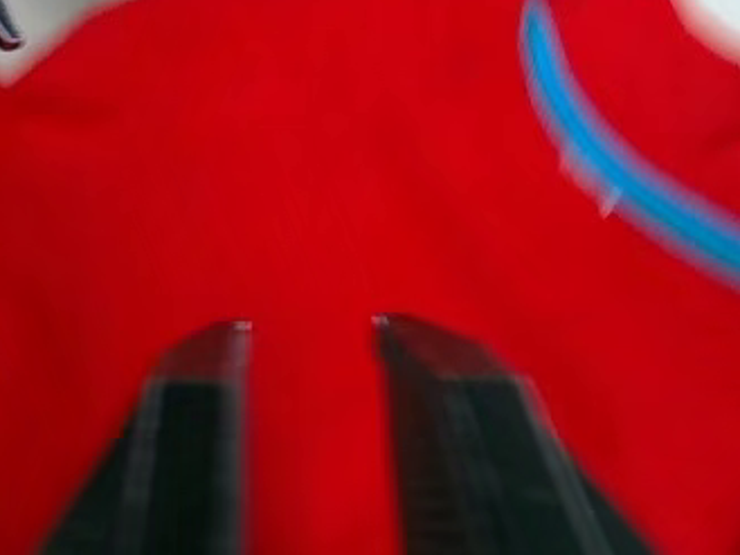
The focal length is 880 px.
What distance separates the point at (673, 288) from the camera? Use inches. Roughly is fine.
8 inches
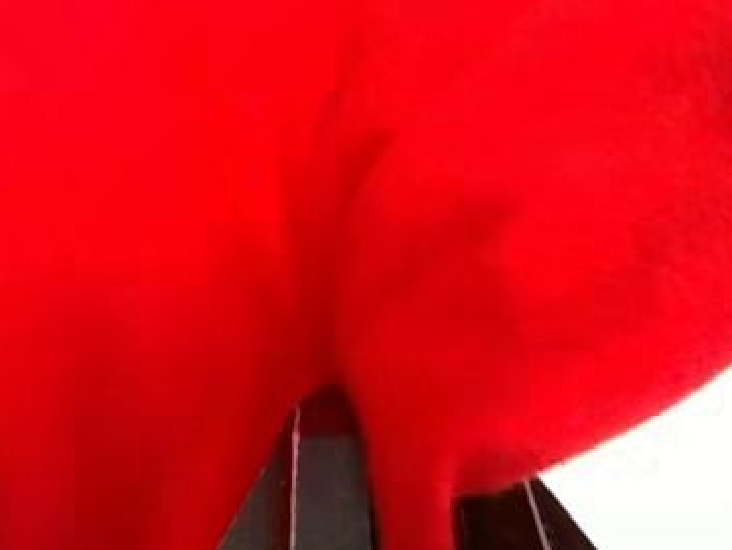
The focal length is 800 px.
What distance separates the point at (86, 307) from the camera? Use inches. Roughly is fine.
4 inches
